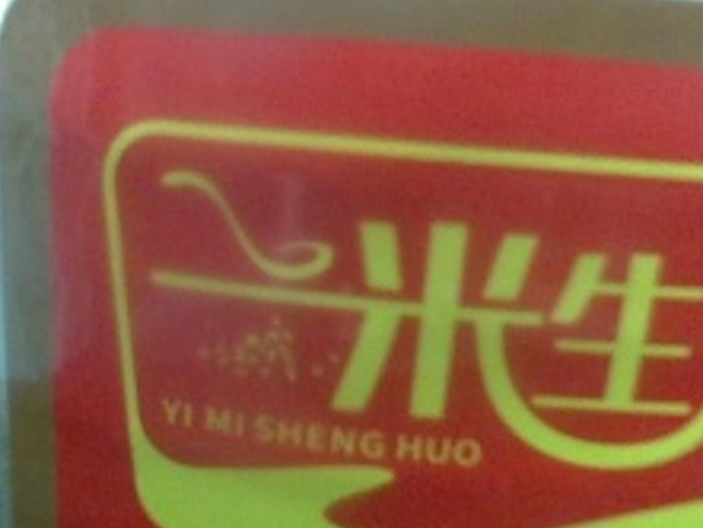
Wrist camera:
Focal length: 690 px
From the lens, the spot at x=491, y=230 is about 3.3 cm away.
The spot at x=373, y=507 sits 3.6 cm from the camera.
From the lens, the spot at x=224, y=106 is about 3.2 cm away.
Relative to the camera, the spot at x=625, y=516 sits at a depth of 3.5 cm.
